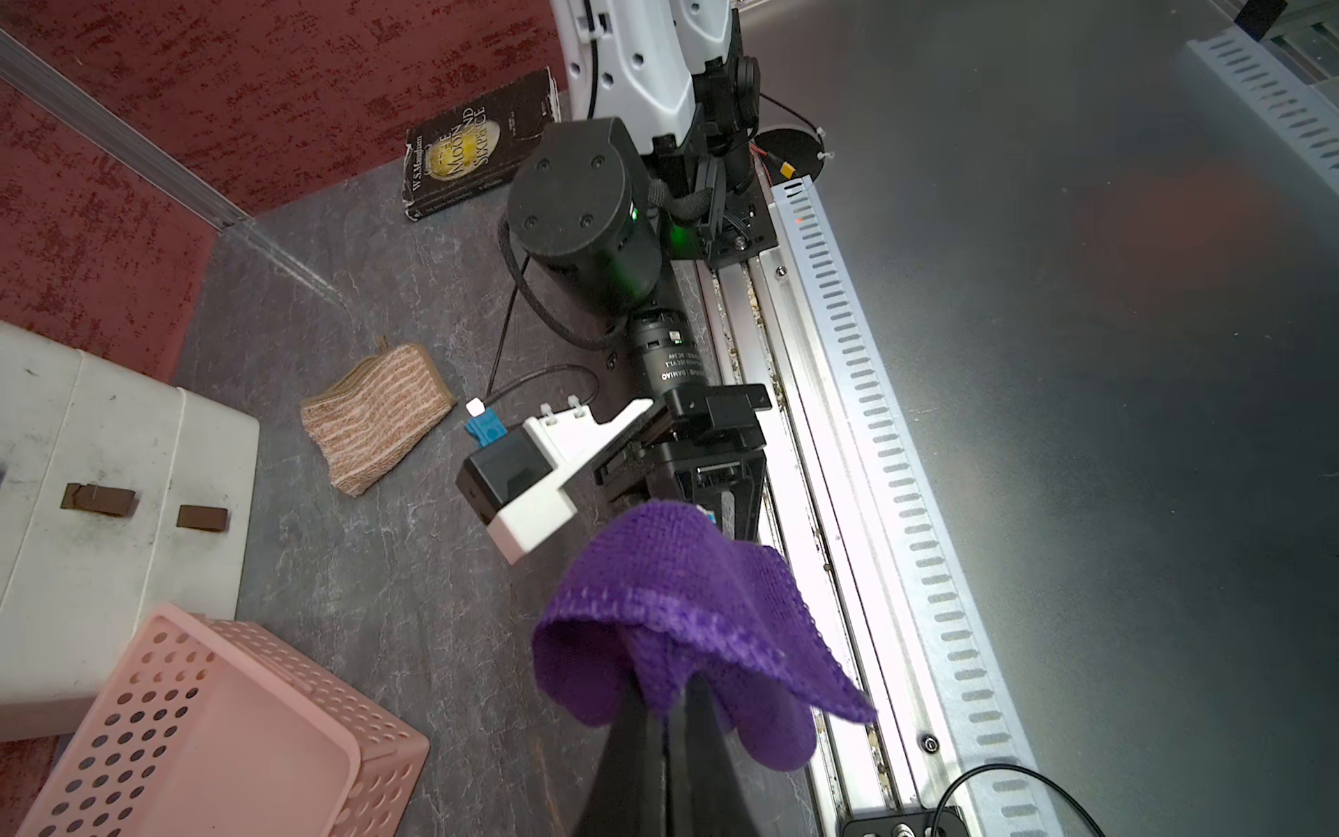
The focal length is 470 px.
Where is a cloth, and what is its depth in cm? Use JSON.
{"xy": [388, 402], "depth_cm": 48.1}
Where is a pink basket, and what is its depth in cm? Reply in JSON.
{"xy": [225, 739], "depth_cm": 40.9}
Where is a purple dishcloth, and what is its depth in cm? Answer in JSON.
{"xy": [671, 602], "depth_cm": 7.7}
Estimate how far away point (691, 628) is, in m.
0.08
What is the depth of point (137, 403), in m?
0.44
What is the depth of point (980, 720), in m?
0.29
